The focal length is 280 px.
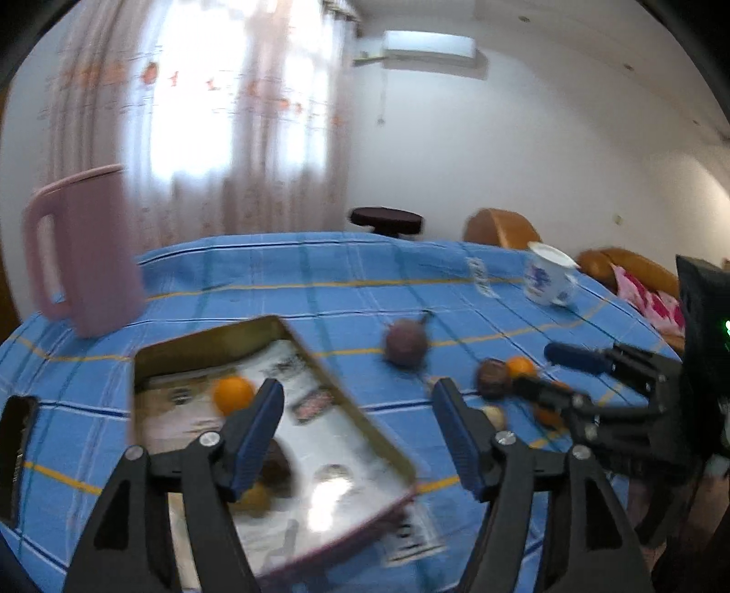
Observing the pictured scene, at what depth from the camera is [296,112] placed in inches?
58.03

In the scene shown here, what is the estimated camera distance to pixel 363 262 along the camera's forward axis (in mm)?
441

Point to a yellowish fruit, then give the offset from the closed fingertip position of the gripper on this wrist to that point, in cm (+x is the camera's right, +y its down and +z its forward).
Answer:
(256,500), offset (-5.7, 7.3, -0.5)

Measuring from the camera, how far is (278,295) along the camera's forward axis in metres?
0.38

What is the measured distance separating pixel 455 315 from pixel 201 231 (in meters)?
1.16

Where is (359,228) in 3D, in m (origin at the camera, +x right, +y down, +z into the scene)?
(0.019, -0.757, 2.444)

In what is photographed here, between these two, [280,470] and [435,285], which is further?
[435,285]

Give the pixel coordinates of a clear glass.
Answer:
(479, 274)

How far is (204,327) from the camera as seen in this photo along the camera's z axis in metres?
0.30

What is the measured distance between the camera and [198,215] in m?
1.04

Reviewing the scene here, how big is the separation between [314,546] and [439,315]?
315 millimetres

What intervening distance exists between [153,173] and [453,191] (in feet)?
7.60

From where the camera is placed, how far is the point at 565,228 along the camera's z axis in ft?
6.71

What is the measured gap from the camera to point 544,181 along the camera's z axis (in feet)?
6.35

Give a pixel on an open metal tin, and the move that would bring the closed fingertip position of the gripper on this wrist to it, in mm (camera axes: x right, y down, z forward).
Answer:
[327,433], offset (-22, 56, 63)

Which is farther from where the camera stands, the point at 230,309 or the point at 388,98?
the point at 388,98

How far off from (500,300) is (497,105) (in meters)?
2.47

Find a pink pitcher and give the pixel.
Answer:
(87,256)

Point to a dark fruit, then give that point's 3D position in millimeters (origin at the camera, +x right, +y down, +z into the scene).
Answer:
(278,465), at (-47, 93, 145)

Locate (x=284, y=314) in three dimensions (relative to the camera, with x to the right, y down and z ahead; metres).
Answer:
(-0.091, 0.003, 0.341)

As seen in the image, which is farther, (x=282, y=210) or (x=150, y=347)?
(x=282, y=210)

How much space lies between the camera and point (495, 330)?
13.71 inches
